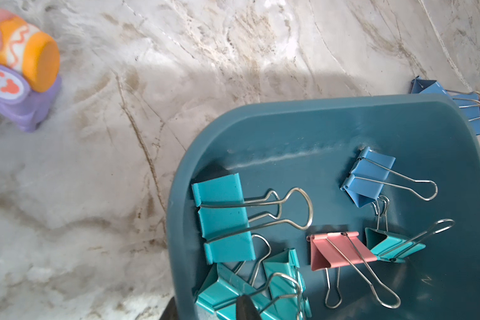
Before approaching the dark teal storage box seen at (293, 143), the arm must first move 2.3 in right and 1.7 in up.
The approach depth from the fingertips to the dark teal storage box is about 3.3 in.
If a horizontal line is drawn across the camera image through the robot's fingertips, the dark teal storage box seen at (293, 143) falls above it.
